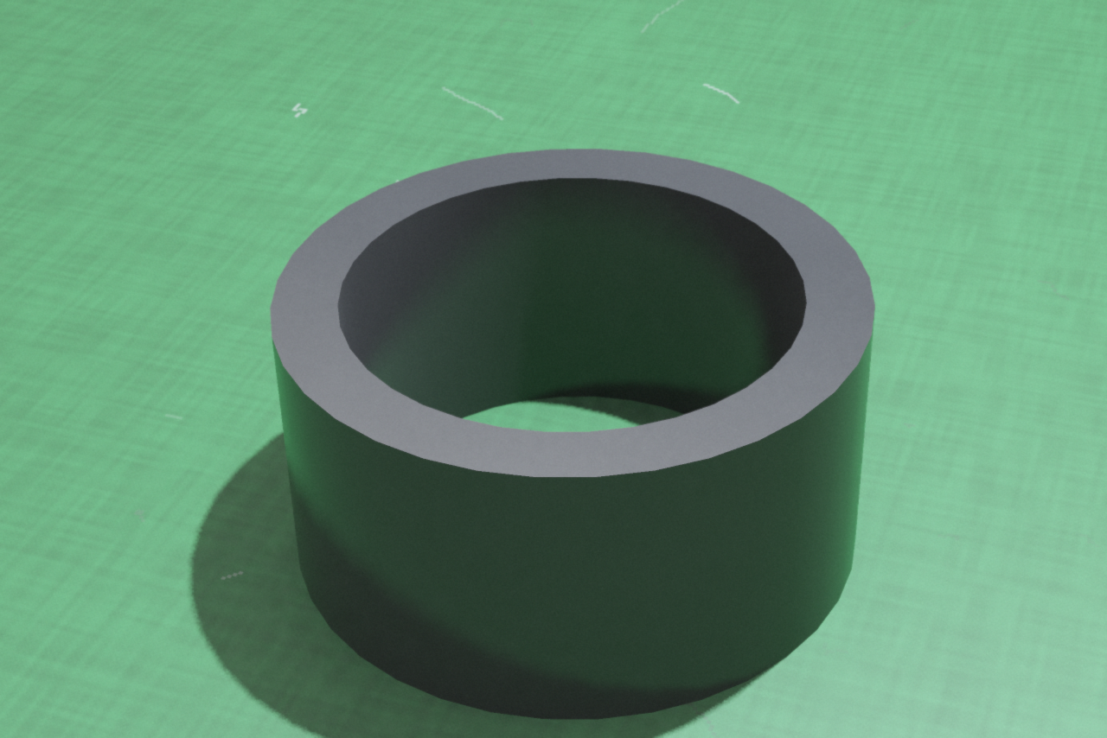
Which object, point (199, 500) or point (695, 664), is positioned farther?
point (199, 500)

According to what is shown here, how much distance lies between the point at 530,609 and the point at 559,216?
8.8cm

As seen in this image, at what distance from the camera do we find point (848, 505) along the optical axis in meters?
0.325

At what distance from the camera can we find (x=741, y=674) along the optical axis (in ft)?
1.041

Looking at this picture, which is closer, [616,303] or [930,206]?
[616,303]

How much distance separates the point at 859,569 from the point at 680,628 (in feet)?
0.159

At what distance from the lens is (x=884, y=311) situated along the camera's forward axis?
15.98 inches

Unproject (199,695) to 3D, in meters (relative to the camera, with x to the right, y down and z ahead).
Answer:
(-0.056, 0.052, 0.319)

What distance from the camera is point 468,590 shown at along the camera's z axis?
0.988ft

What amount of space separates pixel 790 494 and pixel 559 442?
0.037 metres

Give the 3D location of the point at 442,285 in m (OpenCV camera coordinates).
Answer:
(-0.020, -0.015, 0.360)

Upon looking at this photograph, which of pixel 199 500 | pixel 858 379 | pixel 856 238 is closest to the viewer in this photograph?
pixel 858 379

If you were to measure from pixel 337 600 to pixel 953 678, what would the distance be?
0.100 metres

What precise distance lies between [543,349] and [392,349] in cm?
3.4

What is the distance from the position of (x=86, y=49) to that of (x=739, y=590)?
0.280 meters

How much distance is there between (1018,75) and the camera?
491 millimetres

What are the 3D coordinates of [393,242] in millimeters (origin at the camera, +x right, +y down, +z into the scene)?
(-28, -22, 346)

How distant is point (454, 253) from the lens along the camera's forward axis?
35.8 cm

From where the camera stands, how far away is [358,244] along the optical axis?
339 millimetres

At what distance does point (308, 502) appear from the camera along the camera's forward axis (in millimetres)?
320

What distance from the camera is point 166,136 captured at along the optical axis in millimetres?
475

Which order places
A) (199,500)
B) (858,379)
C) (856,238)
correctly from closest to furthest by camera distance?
(858,379) → (199,500) → (856,238)
